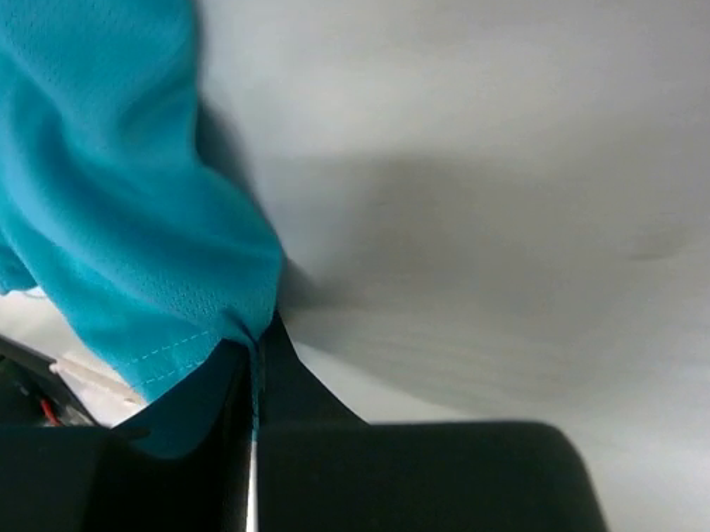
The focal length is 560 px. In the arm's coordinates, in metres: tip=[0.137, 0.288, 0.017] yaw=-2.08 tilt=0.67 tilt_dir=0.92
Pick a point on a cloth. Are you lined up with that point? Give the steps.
Cloth: at (65, 120)
Spot straight below the gripper: (265, 317)
Offset right in the image ≈ -0.041 m
Offset up in the image ≈ 0.054 m
Image right, in the arm's axes = (cos(yaw), sin(yaw)) = (cos(-2.08), sin(-2.08)) = (-0.487, -0.873)
Image up, in the arm's axes = (-sin(yaw), cos(yaw)) = (0.873, -0.487)
Move = offset right × image right + offset up × image up = -0.041 × (-0.487, -0.873) + 0.054 × (0.873, -0.487) = (0.067, 0.009) m
Target = tip + move = (0.137, 0.288) + (0.067, 0.009) = (0.204, 0.297) m
Length of the move = √(0.067² + 0.009²) = 0.068 m
Lined up (within 0.02 m)? 0.068 ≥ 0.02, so no
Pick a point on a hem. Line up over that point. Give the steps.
Hem: at (168, 362)
Spot straight below the gripper: (265, 317)
Offset right in the image ≈ -0.018 m
Offset up in the image ≈ -0.012 m
Image right, in the arm's axes = (cos(yaw), sin(yaw)) = (cos(-2.08), sin(-2.08)) = (-0.487, -0.873)
Image up, in the arm's axes = (-sin(yaw), cos(yaw)) = (0.873, -0.487)
Move = offset right × image right + offset up × image up = -0.018 × (-0.487, -0.873) + (-0.012) × (0.873, -0.487) = (-0.002, 0.022) m
Target = tip + move = (0.137, 0.288) + (-0.002, 0.022) = (0.135, 0.310) m
Length of the move = √((-0.002)² + 0.022²) = 0.022 m
Lined up to begin with (within 0.02 m)? 0.022 ≥ 0.02, so no
